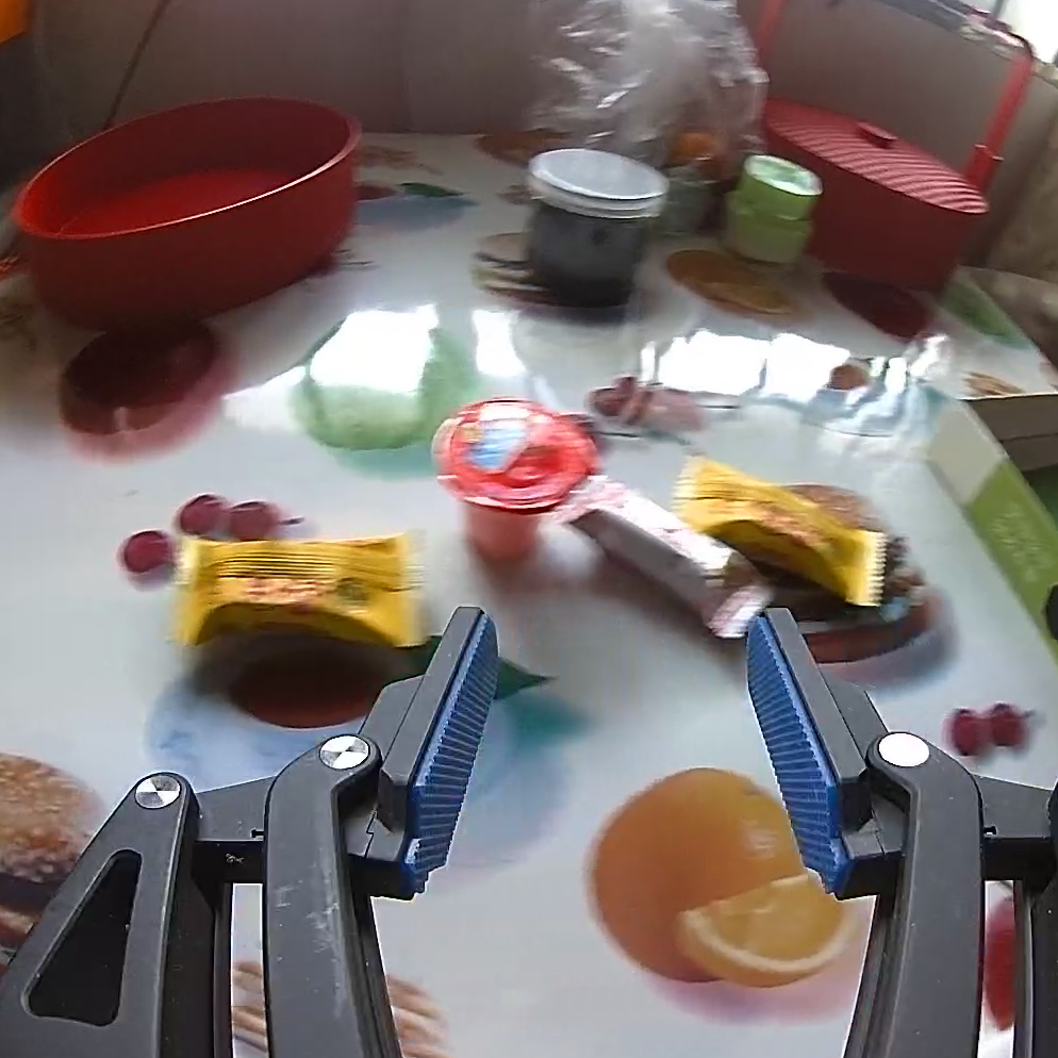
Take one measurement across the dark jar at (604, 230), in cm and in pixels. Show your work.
Actual span ≈ 6.4 cm
Endpoints: (528, 221), (648, 236)
Span in the image = sqrt((648 - 528)^2 + (236 - 221)^2) = 121 px
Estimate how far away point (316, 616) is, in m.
0.17
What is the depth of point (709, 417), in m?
0.29
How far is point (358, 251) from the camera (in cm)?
33.3
